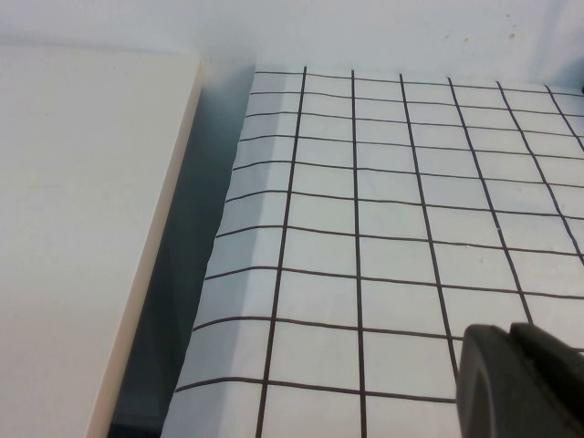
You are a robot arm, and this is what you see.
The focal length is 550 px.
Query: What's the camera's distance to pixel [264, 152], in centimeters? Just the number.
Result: 49.1
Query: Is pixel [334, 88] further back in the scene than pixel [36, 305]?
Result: Yes.
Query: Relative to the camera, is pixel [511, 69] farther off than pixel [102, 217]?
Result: Yes.
